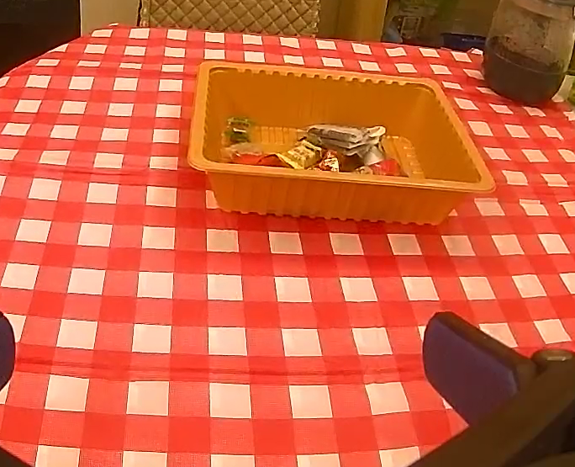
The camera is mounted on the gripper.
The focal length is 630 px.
Question: depth of the spot at (142, 18)
Reply in plain English.
Answer: It's roughly 54.5 inches from the lens.

Question: Which sits closer to the camera, the spot at (570, 86) or the spot at (499, 426), in this frame? Reply in plain English.
Answer: The spot at (499, 426), by the look of it.

Question: How much distance separates the camera from the spot at (503, 289)? Reply in plain English.
Answer: 21.0 inches, roughly.

Question: What's the depth to the spot at (282, 231)? Reply in plain English.
Answer: Roughly 21.9 inches.

Question: Say the depth of the spot at (206, 83). Reply in plain English.
Answer: Its depth is about 24.4 inches.

Question: Please determine how far apart the spot at (142, 18) and the spot at (206, 83) are. Reply in plain English.
Answer: Close to 34.7 inches.

Question: What's the depth of the spot at (419, 53) in this frame? Reply in plain English.
Answer: 35.9 inches.

